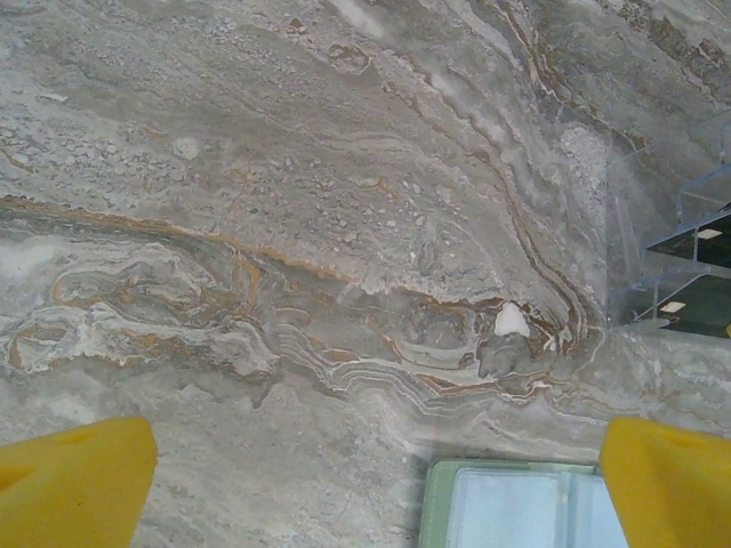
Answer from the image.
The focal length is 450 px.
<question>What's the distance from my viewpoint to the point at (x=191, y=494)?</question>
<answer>7.0 inches</answer>
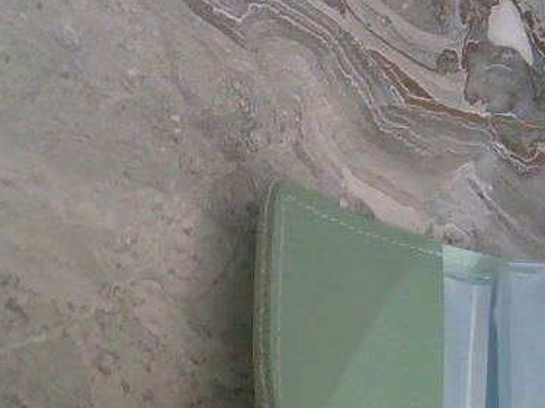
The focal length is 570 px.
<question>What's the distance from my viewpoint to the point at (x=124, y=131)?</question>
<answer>3.9 inches</answer>
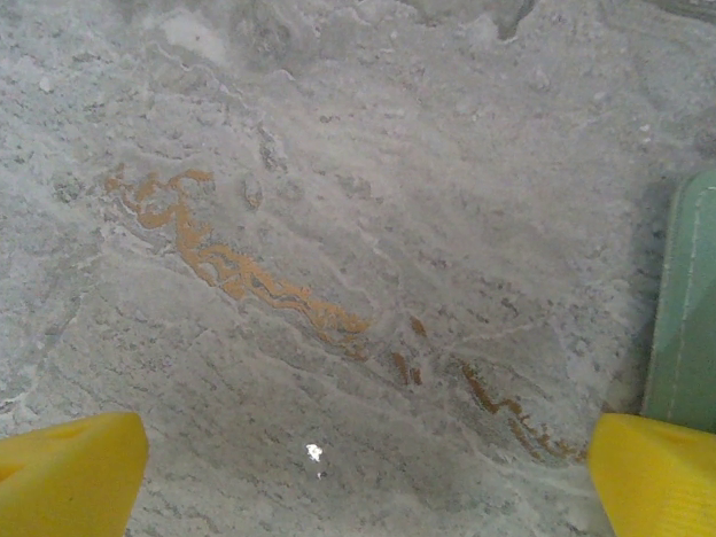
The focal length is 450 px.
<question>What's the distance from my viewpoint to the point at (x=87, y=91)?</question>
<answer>4.2 inches</answer>
